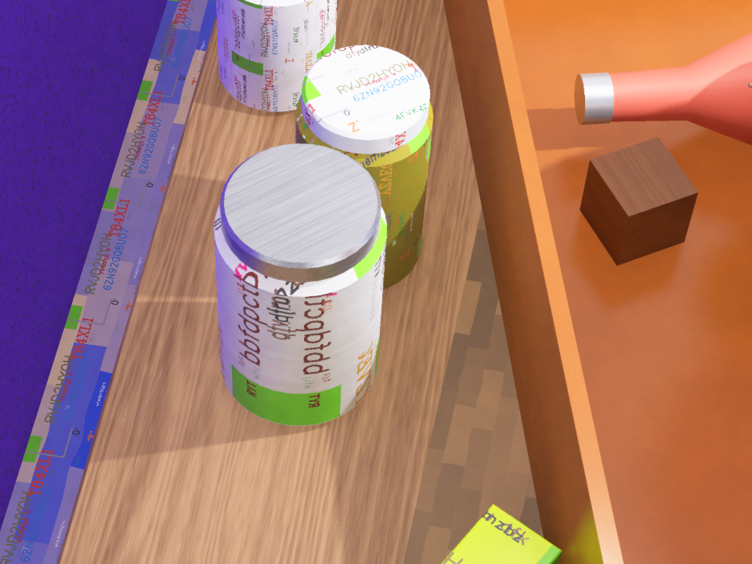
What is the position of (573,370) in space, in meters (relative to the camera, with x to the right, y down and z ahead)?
(0.094, 0.042, 0.875)

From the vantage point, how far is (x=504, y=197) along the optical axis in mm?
1010

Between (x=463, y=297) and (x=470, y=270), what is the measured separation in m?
0.020

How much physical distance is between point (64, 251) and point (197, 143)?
693 millimetres

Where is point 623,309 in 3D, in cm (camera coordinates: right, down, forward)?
(14.1, 1.5, 104.4)

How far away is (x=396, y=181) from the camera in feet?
3.178

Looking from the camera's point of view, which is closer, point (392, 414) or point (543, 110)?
point (392, 414)

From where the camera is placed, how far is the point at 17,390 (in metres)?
1.670

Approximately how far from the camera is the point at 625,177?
1.044 m

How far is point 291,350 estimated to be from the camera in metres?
0.929

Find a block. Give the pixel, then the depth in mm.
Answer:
(638, 200), 1034 mm

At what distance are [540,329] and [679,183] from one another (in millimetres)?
166

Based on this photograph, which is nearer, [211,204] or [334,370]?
[334,370]

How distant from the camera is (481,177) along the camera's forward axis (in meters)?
1.083

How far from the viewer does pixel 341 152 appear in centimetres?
95.3

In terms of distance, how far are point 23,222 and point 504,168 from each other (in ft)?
2.320

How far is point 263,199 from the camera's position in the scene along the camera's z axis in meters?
0.902

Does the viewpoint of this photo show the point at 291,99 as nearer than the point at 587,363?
No
